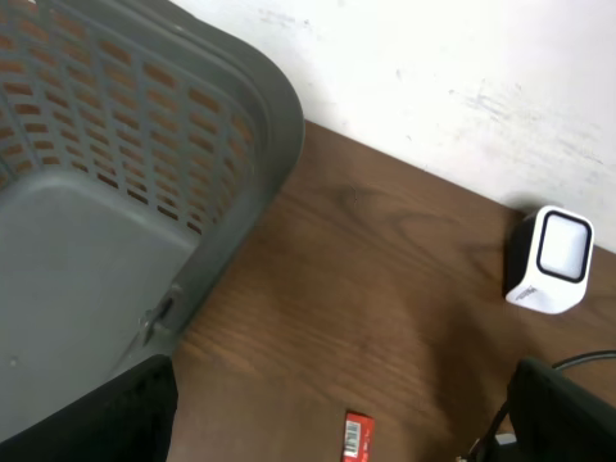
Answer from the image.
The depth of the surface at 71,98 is 0.387m.
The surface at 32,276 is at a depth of 0.453m.
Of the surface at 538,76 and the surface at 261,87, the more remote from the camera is the surface at 538,76.
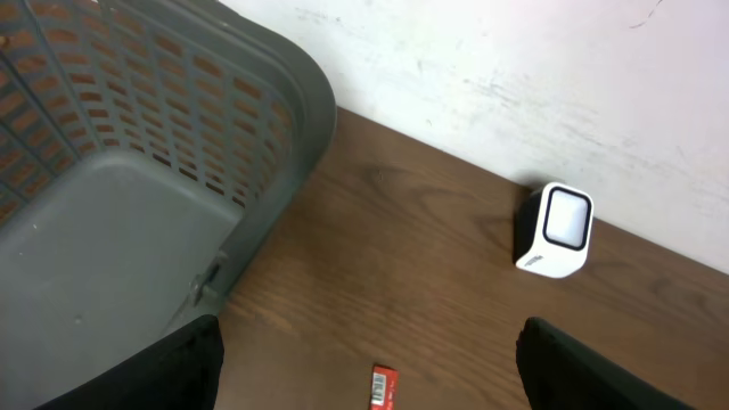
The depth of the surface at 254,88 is 0.294m.
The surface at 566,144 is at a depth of 0.540m.
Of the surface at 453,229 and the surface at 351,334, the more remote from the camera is the surface at 453,229.
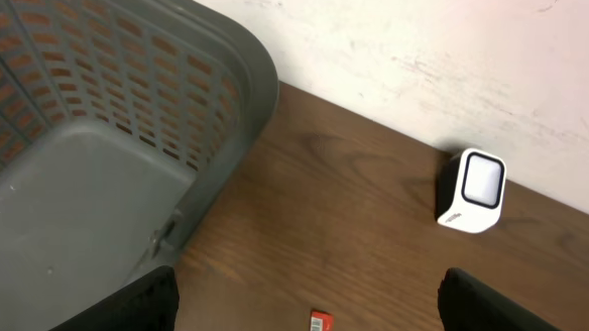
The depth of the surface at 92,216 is 0.442m.
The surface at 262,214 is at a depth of 0.490m.
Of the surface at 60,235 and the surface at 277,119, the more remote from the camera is the surface at 277,119.
